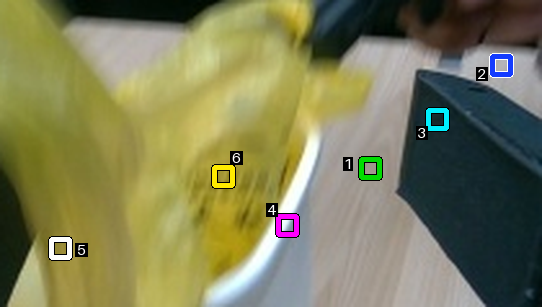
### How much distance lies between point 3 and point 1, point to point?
14.7 in

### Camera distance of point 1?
18.4 in

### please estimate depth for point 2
22.5 in

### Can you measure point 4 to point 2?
17.2 in

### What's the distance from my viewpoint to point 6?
9.4 in

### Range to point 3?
3.8 in

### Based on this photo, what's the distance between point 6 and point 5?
5.8 in

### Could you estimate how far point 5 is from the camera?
3.7 in

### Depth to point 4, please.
8.1 in

